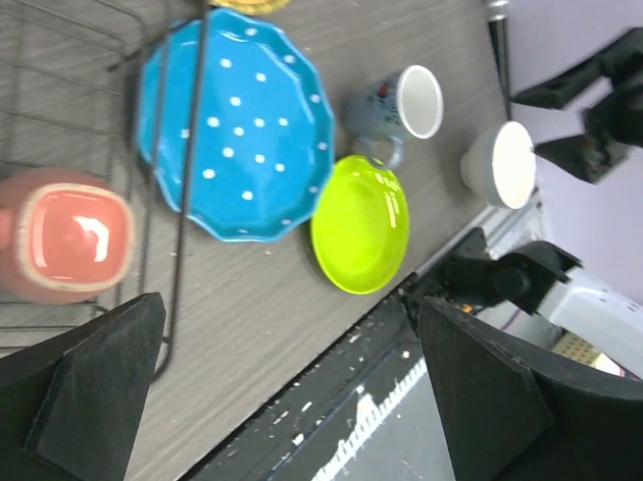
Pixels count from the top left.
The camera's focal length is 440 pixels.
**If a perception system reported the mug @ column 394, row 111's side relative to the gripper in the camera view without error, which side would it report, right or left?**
right

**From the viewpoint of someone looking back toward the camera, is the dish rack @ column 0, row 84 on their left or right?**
right

